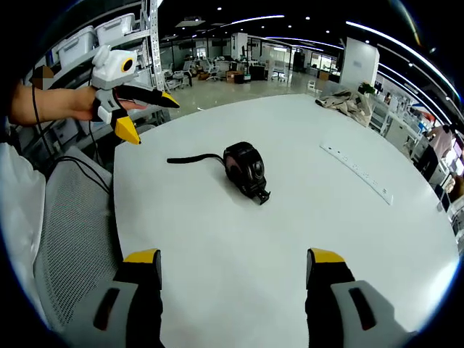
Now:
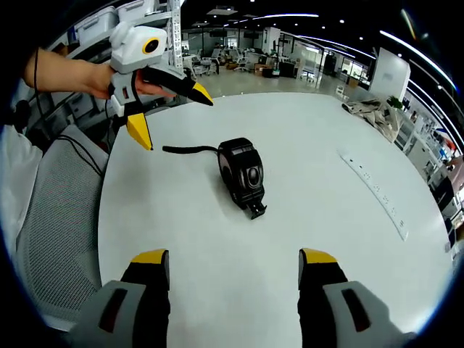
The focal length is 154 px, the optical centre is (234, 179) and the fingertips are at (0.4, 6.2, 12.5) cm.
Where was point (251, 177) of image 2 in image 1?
[257, 169]
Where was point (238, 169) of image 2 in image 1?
[246, 165]
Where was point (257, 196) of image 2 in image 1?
[261, 185]
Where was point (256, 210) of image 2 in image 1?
[262, 197]
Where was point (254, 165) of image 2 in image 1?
[257, 160]
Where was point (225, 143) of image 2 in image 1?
[231, 148]
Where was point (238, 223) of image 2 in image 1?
[250, 210]
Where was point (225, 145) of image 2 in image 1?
[231, 149]
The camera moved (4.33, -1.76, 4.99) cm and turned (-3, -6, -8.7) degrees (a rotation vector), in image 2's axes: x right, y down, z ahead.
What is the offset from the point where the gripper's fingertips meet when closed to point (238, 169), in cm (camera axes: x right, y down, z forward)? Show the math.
Same point in image 1: (246, 165)
Lens distortion: small
Corrected for the turn = (246, 165) rotated by (3, 6, 8.7) degrees = (265, 160)
Parallax in x = 265 - 238 = 27 px
Pixels from centre = 265 - 234 = 31 px
Depth = (focal length * move right - pixels from centre * move ahead) / parallax = (154 * 4.33 - 31 * 4.99) / 27 = (666.82 - 154.69) / 27 = 512.13 / 27 = 19.0 cm
Right of the camera = (x - centre x) * depth / focal length = (238 - 234) * 19.0 / 154 = 0.5 cm
Down from the camera = (y - centre y) * depth / focal length = (169 - 179) * 19.0 / 154 = -1.2 cm
From the fingertips = (right, down, depth) - fingertips = (0.5, -1.2, 19.0) - (0.4, 6.2, 12.5) = (0.1, -7.4, 6.5) cm
If I closed now, would that point be between the fingertips? no
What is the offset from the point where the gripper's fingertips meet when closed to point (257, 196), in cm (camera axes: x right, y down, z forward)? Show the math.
Same point in image 1: (261, 185)
Lens distortion: small
Corrected for the turn = (261, 185) rotated by (3, 6, 8.7) degrees = (277, 182)
Parallax in x = 277 - 257 = 20 px
Pixels from centre = 277 - 234 = 43 px
Depth = (focal length * move right - pixels from centre * move ahead) / parallax = (154 * 4.33 - 43 * 4.99) / 20 = (666.82 - 214.57) / 20 = 452.25 / 20 = 22.6 cm
Right of the camera = (x - centre x) * depth / focal length = (257 - 234) * 22.6 / 154 = 3.4 cm
Down from the camera = (y - centre y) * depth / focal length = (196 - 179) * 22.6 / 154 = 2.5 cm
From the fingertips = (right, down, depth) - fingertips = (3.4, 2.5, 22.6) - (0.4, 6.2, 12.5) = (3.0, -3.7, 10.1) cm
If I closed now, would that point be between the fingertips? no
